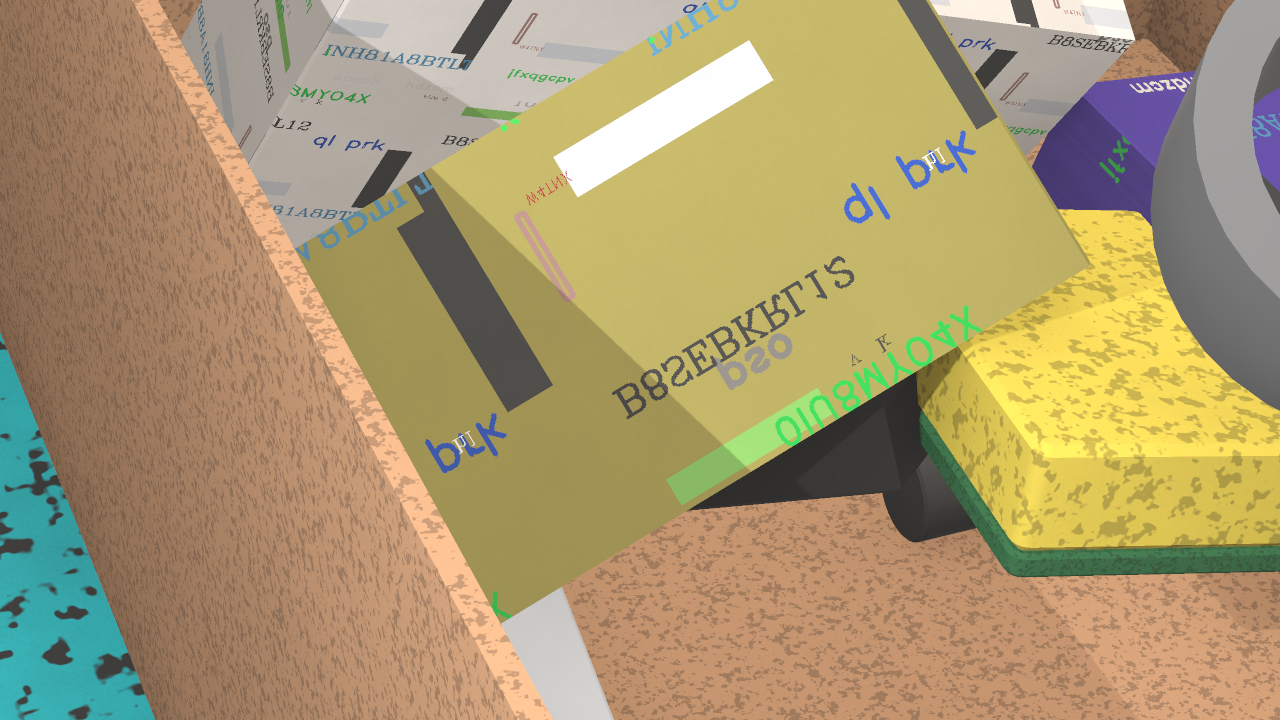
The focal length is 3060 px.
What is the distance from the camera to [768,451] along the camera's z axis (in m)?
0.654

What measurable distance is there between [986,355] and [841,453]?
0.130 feet

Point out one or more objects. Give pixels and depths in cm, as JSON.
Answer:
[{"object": "sponge", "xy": [1105, 428], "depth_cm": 63.8}]

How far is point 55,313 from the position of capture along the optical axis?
0.768 metres

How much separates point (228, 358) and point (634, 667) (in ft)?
0.718

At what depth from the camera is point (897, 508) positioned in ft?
2.652

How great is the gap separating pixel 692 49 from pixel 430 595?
0.730ft

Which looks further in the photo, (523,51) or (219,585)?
(523,51)

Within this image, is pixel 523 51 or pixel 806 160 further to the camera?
pixel 523 51

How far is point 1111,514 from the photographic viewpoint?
63.9 cm

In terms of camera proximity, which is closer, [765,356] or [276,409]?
[276,409]

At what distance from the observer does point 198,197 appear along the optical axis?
1.874 feet

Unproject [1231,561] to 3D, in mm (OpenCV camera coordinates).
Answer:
(127, 43, 655)

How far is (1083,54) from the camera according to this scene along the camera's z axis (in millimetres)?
769

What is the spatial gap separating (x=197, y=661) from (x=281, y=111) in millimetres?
137

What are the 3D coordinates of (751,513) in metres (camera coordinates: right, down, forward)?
(0.030, 0.041, 0.816)

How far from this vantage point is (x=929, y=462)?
2.602 feet

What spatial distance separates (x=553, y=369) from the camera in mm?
654
